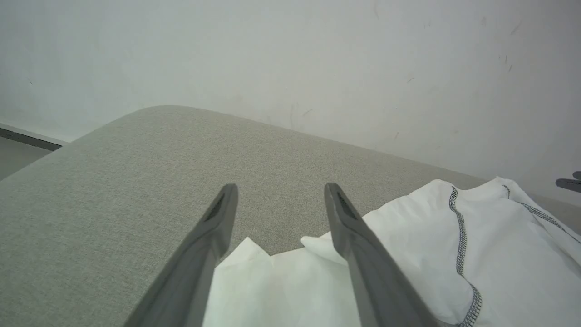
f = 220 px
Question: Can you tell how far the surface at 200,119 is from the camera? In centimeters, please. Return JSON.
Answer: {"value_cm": 40.5}

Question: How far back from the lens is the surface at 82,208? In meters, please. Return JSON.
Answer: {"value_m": 0.199}

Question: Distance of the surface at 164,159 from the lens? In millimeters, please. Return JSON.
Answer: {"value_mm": 276}

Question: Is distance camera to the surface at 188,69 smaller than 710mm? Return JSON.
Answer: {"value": true}

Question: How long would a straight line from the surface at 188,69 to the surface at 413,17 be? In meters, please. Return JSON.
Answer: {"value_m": 0.505}

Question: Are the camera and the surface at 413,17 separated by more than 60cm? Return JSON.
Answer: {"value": false}

